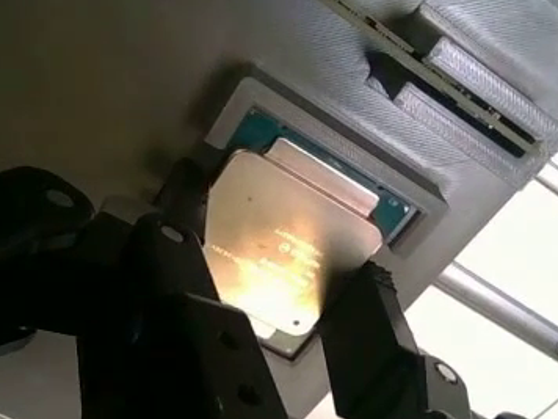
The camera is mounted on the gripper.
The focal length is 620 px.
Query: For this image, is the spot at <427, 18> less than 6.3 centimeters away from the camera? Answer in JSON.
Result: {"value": false}
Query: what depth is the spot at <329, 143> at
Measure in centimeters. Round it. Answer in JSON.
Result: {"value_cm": 14}
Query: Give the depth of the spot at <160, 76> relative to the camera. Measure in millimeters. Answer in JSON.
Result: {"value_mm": 144}
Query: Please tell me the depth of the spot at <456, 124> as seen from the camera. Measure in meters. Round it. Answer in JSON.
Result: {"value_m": 0.13}
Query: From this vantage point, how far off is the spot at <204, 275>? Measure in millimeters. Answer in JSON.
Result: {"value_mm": 106}
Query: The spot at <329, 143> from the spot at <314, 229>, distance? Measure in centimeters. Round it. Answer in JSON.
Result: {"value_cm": 2}
